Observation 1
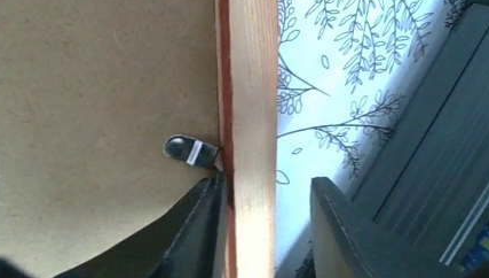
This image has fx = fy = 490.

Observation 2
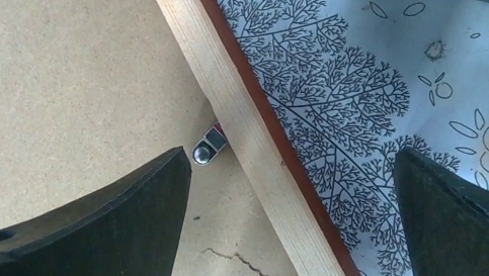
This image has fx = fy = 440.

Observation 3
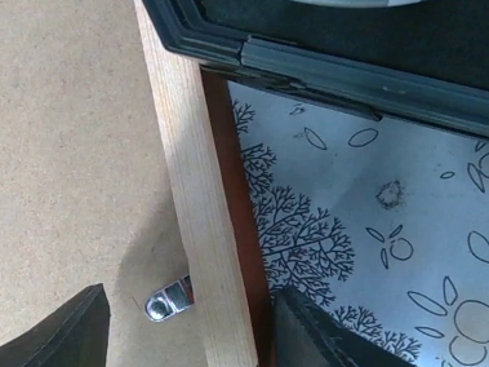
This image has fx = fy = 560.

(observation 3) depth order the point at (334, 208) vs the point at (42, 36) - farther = point at (42, 36)
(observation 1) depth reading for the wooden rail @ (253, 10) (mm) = 127
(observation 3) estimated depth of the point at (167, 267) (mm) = 162
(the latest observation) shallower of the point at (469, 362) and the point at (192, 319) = point at (469, 362)
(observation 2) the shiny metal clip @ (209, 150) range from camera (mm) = 159
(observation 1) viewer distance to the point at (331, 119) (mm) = 177
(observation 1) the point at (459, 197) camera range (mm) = 158
